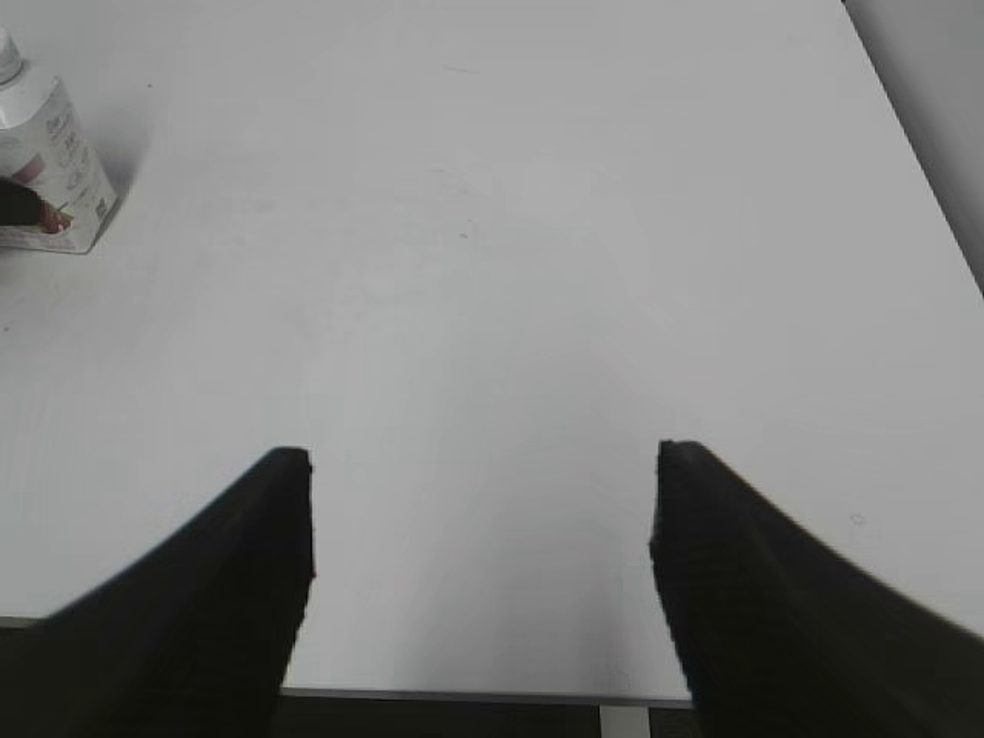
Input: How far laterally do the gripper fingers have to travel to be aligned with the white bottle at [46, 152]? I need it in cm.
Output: Estimate: 22.7 centimetres left.
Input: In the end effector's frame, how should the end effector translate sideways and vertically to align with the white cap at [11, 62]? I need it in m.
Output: Move 0.229 metres left and 0.044 metres up.
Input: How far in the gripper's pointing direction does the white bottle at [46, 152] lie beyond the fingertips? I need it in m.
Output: Close to 0.313 metres.
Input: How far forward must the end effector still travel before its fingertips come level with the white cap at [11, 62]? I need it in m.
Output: Looks like 0.305 metres.
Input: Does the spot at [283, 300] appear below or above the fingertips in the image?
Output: In the image, the spot at [283, 300] is above the fingertips.
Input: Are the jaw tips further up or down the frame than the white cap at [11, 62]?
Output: In the frame, the jaw tips appear further down.
